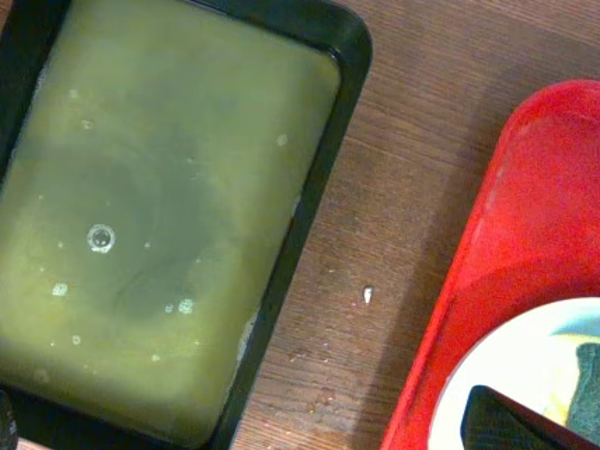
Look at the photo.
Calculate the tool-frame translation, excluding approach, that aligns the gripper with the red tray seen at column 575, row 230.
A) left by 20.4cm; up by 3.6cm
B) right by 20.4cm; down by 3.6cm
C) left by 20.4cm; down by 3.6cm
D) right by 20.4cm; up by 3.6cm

B)

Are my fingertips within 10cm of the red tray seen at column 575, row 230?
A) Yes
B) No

B)

